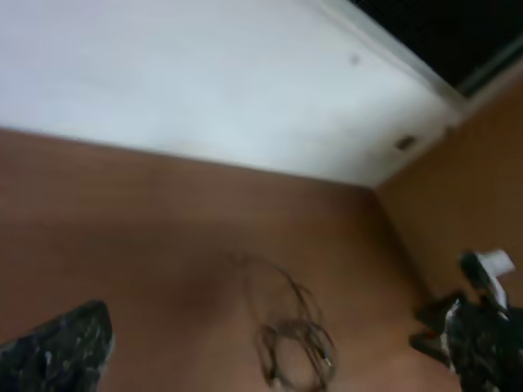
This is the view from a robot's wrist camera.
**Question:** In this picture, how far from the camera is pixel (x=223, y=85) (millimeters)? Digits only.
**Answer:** 590

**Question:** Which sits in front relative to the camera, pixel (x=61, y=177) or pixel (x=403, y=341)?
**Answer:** pixel (x=61, y=177)

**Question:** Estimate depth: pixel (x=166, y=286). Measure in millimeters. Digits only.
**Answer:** 529

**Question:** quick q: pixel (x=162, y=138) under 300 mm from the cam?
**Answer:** no

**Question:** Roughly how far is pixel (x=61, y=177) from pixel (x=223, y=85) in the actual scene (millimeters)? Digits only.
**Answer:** 281

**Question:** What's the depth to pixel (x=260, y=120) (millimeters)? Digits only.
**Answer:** 700

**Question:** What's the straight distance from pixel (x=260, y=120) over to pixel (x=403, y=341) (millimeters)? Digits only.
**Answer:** 603

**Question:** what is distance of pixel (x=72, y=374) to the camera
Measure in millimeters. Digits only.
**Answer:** 84

